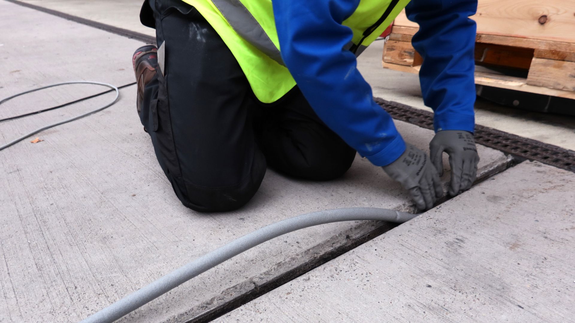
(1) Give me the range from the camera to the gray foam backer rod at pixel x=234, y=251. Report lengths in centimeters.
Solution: 116.7 centimeters
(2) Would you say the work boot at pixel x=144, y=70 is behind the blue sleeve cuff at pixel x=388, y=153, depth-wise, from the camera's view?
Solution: Yes
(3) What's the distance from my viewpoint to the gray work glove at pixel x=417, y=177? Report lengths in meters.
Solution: 1.346 meters
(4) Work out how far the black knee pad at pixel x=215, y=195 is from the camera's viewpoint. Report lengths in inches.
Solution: 53.9 inches
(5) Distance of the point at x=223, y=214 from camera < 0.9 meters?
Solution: No
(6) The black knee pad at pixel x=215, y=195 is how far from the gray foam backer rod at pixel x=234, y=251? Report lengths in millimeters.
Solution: 234 millimeters
